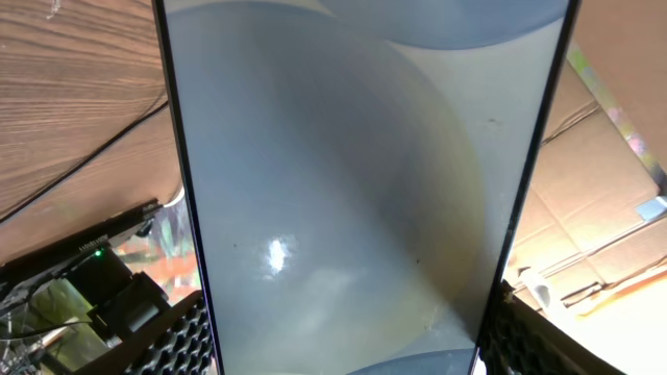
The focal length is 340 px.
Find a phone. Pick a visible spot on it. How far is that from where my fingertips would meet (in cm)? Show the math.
Where the fingertips would meet: at (331, 307), depth ~ 9.5 cm
Phone: at (360, 105), depth ~ 6.7 cm
Forward = object depth - fingertip depth = 6.7 - 9.5 = -2.8 cm
Right of the fingertips ~ 0.6 cm
Down from the fingertips ~ -5.0 cm
Distance = sqrt(forward**2 + right**2 + down**2) = sqrt((-2.8)**2 + 0.6**2 + (-5.0)**2) = 5.8 cm
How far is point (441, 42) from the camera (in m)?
0.062
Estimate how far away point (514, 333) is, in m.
0.074
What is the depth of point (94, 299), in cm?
43.1
